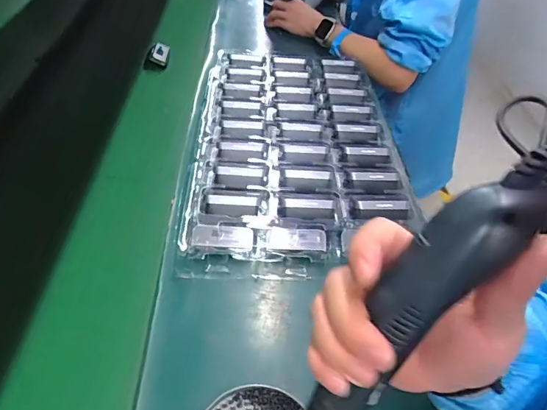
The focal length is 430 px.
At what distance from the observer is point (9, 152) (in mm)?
576

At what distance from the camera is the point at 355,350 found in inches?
8.79

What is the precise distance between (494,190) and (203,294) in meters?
0.370

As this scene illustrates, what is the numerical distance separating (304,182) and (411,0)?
18.29 inches

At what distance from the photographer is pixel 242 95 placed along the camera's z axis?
0.754 meters

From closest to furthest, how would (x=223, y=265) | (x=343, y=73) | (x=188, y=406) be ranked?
1. (x=188, y=406)
2. (x=223, y=265)
3. (x=343, y=73)

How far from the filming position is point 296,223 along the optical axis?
21.09 inches

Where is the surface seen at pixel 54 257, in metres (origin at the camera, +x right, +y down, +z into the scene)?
(-0.313, 0.075, 0.605)

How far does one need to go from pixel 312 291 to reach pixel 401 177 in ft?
0.747

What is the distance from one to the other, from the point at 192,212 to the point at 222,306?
134mm

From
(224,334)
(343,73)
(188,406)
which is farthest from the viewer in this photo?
(343,73)

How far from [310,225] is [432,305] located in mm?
325

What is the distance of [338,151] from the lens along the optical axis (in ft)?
2.150

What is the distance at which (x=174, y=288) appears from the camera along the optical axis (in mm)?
504

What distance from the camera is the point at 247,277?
519 millimetres

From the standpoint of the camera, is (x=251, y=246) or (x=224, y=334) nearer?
(x=224, y=334)

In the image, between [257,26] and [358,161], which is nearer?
[358,161]

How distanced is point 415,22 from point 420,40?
0.036m

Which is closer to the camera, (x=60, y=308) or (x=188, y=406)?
(x=188, y=406)

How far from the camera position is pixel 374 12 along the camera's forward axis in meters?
0.997

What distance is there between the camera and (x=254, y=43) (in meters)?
1.097

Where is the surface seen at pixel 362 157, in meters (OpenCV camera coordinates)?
(0.130, -0.070, 0.633)

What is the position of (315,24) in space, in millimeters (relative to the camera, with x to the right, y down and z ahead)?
(97, -423, 1018)
